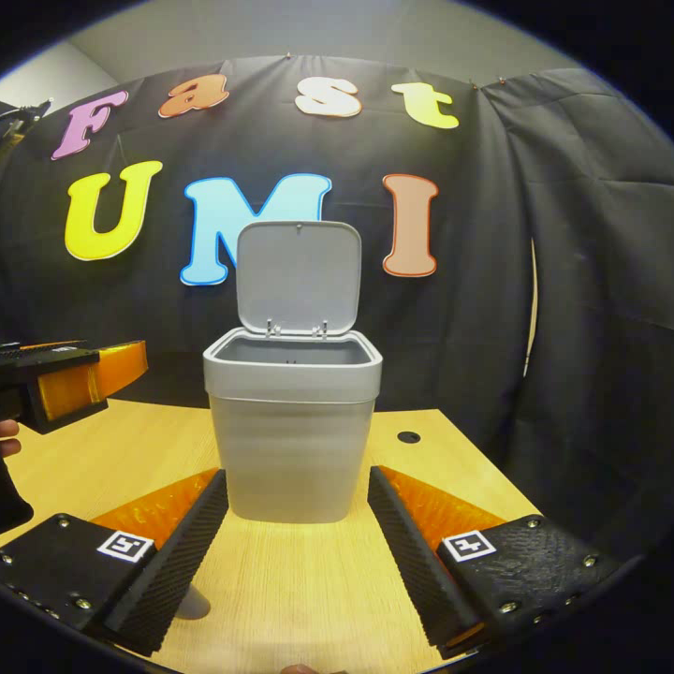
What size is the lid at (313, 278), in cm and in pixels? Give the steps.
Physical size: about 18.3 cm
Edge pixels: (237, 278), (359, 278)
Size in pixels = 359 - 237 = 122 px
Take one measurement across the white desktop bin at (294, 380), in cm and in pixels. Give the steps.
Physical size: about 17.8 cm
Edge pixels: (204, 372), (380, 372)
Size in pixels = 380 - 204 = 176 px
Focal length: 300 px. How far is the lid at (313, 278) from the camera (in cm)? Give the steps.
Depth = focal length * physical size / size in pixels = 300 * 18.3 / 122 = 45.0 cm
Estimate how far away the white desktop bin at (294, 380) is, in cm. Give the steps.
Depth = focal length * physical size / size in pixels = 300 * 17.8 / 176 = 30.3 cm
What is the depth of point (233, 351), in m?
0.419
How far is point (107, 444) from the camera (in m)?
0.483
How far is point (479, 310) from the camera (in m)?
0.663
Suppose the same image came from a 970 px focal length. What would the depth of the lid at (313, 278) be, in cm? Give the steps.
Depth = focal length * physical size / size in pixels = 970 * 18.3 / 122 = 145.5 cm
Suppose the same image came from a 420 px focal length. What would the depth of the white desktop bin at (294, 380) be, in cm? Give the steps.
Depth = focal length * physical size / size in pixels = 420 * 17.8 / 176 = 42.5 cm
